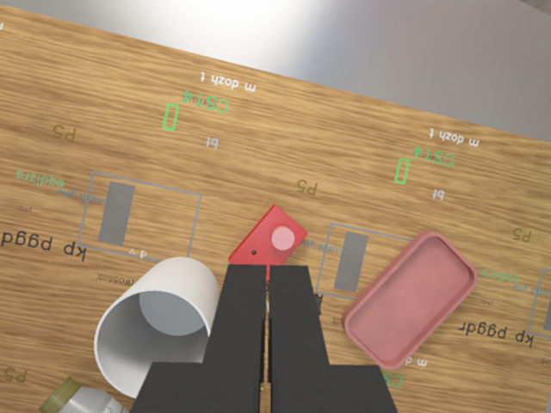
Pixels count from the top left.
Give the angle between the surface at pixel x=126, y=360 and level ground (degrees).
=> 90°
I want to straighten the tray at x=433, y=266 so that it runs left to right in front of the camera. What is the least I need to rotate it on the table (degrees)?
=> 46°
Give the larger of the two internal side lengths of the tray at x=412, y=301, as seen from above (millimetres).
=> 116 millimeters
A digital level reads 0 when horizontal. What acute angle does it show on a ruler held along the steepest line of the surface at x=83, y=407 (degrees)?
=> 53°
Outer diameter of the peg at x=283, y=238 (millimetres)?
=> 19 millimeters
